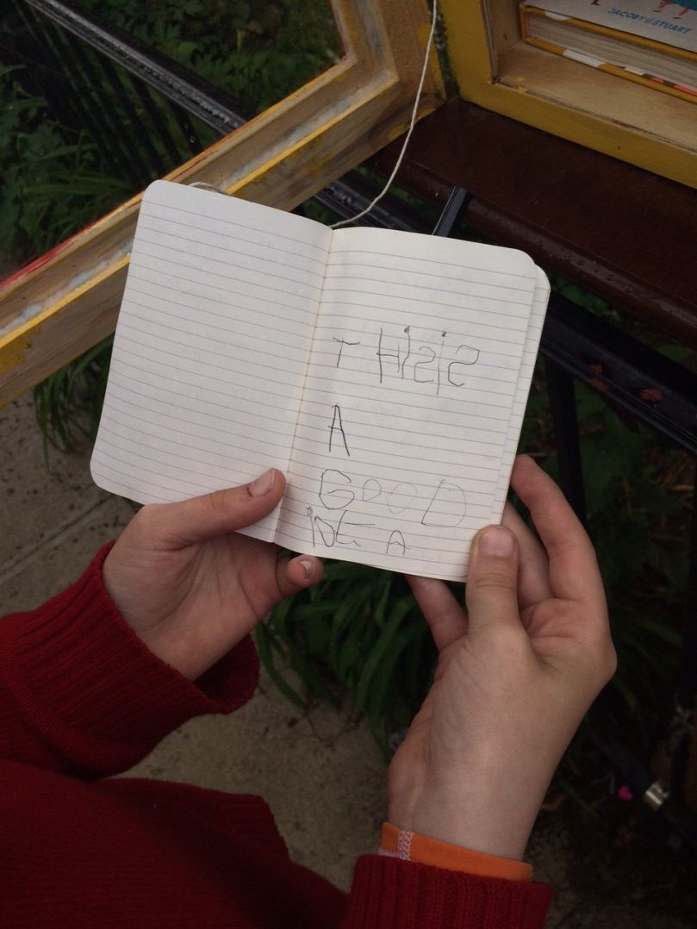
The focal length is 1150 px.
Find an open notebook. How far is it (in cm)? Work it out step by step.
Location: (322, 374)
Edges: (118, 322), (519, 427)
Span in pixels = √((519 − 118)² + (427 − 322)²) = 415 px
Real span ≈ 17.5 cm
Depth = focal length × real span / span in pixels = 1150 × 17.5 / 415 = 48.5 cm
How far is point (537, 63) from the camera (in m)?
0.520
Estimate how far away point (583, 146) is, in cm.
51.3
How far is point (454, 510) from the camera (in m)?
0.492
